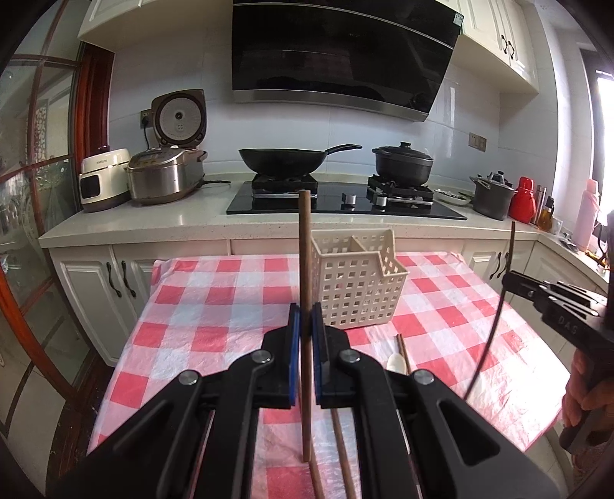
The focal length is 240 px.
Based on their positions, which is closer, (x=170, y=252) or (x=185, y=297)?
(x=185, y=297)

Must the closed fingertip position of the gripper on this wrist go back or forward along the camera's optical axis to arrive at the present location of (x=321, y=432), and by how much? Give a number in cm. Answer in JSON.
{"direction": "forward", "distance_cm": 8.8}

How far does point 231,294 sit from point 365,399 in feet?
1.403

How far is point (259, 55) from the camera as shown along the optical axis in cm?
65.0

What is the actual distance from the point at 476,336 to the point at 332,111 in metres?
1.044

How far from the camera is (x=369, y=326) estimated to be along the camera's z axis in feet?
1.260

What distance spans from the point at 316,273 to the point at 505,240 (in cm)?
90.5

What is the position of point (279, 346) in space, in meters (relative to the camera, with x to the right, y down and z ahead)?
(-0.010, 0.034, 0.081)

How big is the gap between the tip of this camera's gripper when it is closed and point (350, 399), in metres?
0.071

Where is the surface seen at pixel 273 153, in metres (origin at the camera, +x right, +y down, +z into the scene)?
(-0.098, -0.296, 0.661)

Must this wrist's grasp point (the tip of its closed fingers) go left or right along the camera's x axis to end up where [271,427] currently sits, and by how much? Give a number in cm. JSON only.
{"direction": "left", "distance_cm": 4.0}

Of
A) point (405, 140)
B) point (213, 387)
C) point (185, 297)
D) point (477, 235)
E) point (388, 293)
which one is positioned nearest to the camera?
point (213, 387)

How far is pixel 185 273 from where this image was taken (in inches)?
19.65

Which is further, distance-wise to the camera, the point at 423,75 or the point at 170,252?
the point at 423,75

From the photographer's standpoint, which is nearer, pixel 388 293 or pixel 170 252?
pixel 388 293

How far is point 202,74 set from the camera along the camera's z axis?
2.575 ft

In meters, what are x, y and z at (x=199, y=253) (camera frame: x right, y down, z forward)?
(-0.276, 0.003, 0.570)

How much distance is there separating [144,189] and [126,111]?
64.4cm

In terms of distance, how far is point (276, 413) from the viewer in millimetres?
238

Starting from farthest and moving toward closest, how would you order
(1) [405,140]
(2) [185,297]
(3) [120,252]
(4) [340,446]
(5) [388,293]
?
1. (1) [405,140]
2. (3) [120,252]
3. (2) [185,297]
4. (5) [388,293]
5. (4) [340,446]

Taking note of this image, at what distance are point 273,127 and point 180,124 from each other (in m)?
0.422

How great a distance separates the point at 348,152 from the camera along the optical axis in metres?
1.065

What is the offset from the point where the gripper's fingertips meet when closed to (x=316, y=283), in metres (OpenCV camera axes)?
(0.014, 0.007, 0.194)

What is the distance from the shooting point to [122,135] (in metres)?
0.831

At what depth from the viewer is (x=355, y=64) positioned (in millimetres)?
712

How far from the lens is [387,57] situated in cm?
67.5

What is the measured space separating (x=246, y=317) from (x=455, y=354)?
14.44 inches
